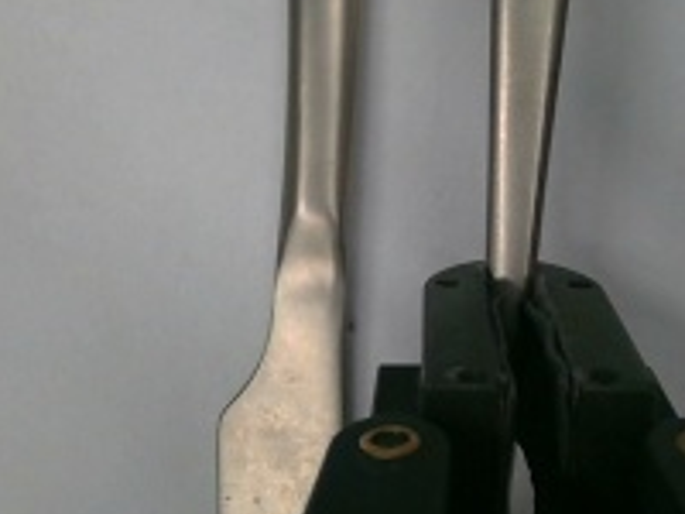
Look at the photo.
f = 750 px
Which object lies further away from the lens, the spot at (200, 248) or the slimmer metal utensil at (532, 46)?
=> spot at (200, 248)
How far from the camera would you say the table knife at (309, 200) is in cm?
=> 12.1
Distance of the spot at (659, 8) relative to the table knife at (309, 200) in cm?
=> 6.4
How much distance lies between the spot at (402, 224) and the spot at (66, 406), point to point in cm?
=> 6.2
Is the spot at (669, 340) nearer than 5 cm to the camera or not? Write 1 for yes and 0 for no.
=> 0
Range to the spot at (238, 426) in cm?
=> 12.2
Kindly provide the distance between the spot at (200, 248) and the slimmer metal utensil at (532, 46). In cm, please.
=> 6.5
Distance of the spot at (402, 224) from the lens in cm?
=> 11.9
